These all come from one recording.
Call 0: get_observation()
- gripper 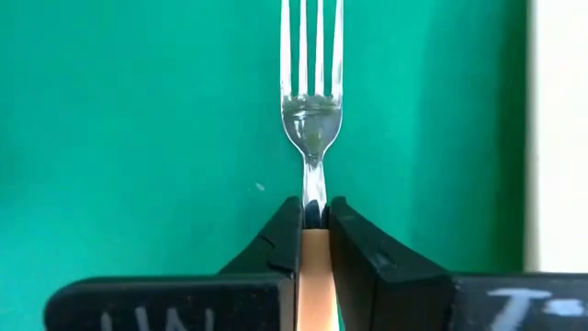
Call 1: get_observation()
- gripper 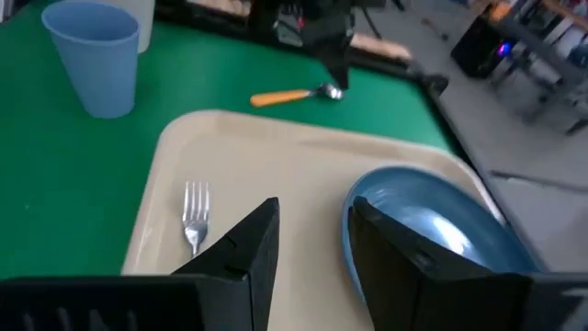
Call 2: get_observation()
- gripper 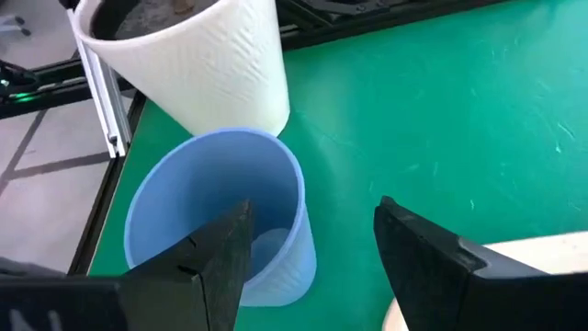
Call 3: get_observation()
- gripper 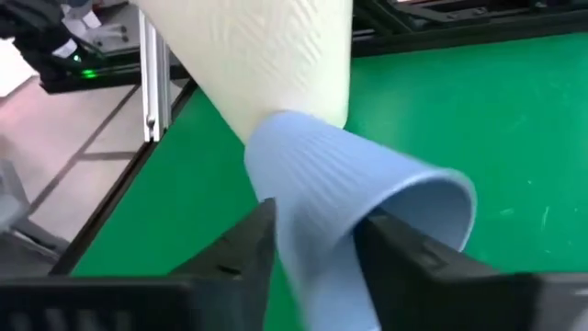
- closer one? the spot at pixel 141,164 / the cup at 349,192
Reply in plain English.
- Of the spot at pixel 141,164 and the cup at 349,192, the shallower in depth is the cup at 349,192.
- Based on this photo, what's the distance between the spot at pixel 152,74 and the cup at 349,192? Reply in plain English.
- The distance from the spot at pixel 152,74 to the cup at 349,192 is 10.9 inches.
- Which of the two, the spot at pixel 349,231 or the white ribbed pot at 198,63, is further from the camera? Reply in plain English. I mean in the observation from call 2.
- From the camera's viewpoint, the farther of the spot at pixel 349,231 and the white ribbed pot at 198,63 is the spot at pixel 349,231.
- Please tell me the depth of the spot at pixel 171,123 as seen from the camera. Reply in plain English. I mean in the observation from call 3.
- The depth of the spot at pixel 171,123 is 12.1 inches.
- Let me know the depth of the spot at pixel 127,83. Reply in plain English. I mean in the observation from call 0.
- The distance between the lens and the spot at pixel 127,83 is 5.5 inches.
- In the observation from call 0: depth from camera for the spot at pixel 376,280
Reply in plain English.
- From where the picture was taken, the spot at pixel 376,280 is about 2.4 inches away.
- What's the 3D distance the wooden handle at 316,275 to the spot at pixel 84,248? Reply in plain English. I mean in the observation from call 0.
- The distance separating the wooden handle at 316,275 and the spot at pixel 84,248 is roughly 4.1 inches.
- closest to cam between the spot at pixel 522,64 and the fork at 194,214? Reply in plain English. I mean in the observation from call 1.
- Weighing the spot at pixel 522,64 against the fork at 194,214 for camera distance, the nearer is the fork at 194,214.
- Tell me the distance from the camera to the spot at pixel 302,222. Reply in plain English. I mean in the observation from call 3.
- The estimated depth of the spot at pixel 302,222 from the camera is 4.1 inches.
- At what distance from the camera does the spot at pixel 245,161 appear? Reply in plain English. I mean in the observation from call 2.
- The depth of the spot at pixel 245,161 is 6.2 inches.
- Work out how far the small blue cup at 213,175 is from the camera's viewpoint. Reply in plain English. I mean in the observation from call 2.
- The small blue cup at 213,175 lies at roughly 6.4 inches from the camera.
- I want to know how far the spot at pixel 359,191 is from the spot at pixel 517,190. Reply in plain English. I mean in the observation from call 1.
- The segment joining the spot at pixel 359,191 and the spot at pixel 517,190 has a length of 87.3 inches.
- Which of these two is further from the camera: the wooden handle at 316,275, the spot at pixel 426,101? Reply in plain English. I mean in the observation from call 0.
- Of the wooden handle at 316,275 and the spot at pixel 426,101, the more distant from the viewpoint is the spot at pixel 426,101.
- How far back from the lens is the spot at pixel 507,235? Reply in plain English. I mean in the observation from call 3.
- The depth at the spot at pixel 507,235 is 6.0 inches.
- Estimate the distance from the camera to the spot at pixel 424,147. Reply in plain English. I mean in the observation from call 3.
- The depth of the spot at pixel 424,147 is 8.0 inches.
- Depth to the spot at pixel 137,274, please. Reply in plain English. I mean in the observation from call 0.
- Relative to the camera, the spot at pixel 137,274 sits at a depth of 4.9 inches.
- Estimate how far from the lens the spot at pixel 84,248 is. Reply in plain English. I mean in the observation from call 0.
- The depth of the spot at pixel 84,248 is 5.0 inches.
